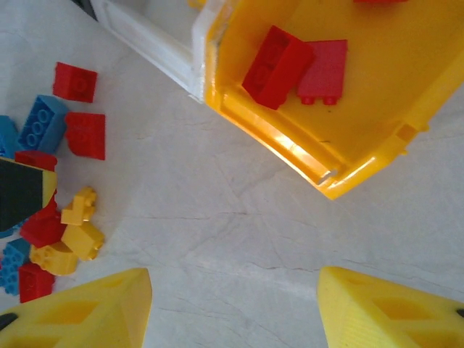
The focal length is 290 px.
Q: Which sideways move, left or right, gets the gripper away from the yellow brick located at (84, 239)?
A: right
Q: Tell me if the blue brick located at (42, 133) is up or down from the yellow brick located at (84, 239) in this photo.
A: up
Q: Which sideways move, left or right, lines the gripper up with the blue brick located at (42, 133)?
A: left
